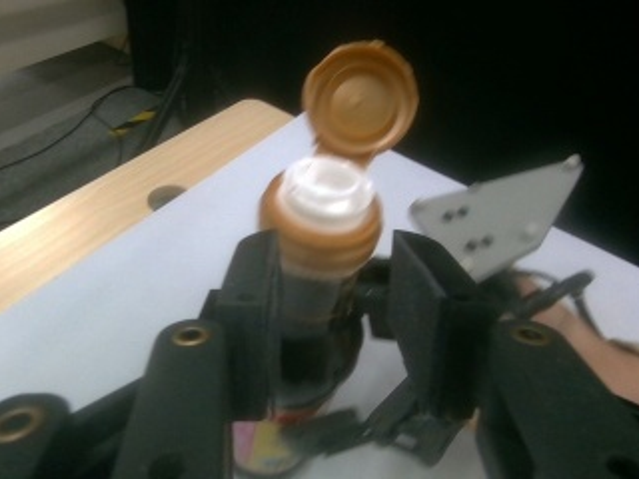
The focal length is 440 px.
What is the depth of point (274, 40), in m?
1.251
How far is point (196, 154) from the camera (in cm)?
55.4
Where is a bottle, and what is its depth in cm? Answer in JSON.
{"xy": [320, 206], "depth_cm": 13.1}
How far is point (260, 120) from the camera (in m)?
0.625
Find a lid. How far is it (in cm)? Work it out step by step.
Location: (366, 100)
Edges: (344, 44), (378, 153)
Span in the image = √((378 - 344)² + (153 - 44)²) = 114 px
Physical span ≈ 3.7 cm
Depth = focal length × physical span / span in the image = 440 × 3.7 / 114 = 14.3 cm
